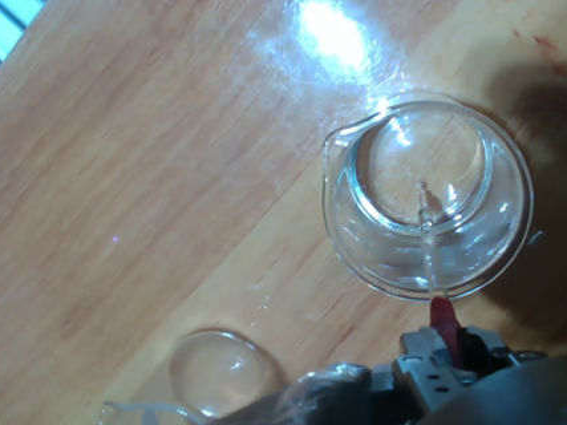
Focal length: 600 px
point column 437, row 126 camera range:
31.1cm
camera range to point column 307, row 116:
32.8cm
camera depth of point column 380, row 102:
31.9cm
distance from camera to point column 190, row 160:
34.6cm
